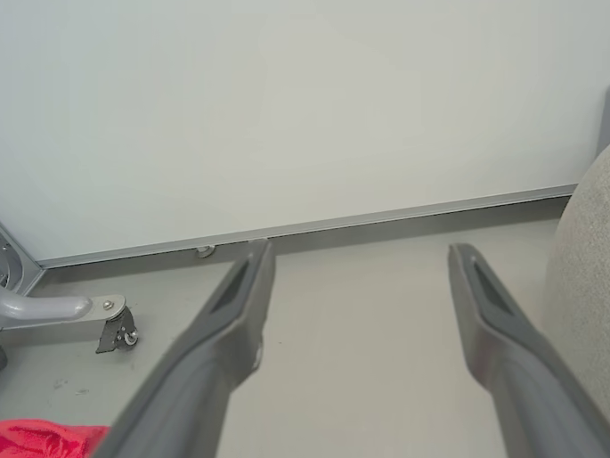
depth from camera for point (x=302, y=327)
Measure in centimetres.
64.7

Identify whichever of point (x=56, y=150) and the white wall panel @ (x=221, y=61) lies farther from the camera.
point (x=56, y=150)

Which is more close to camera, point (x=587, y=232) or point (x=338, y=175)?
point (x=587, y=232)

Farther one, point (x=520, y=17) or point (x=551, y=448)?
point (x=520, y=17)

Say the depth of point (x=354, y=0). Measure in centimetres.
47.5

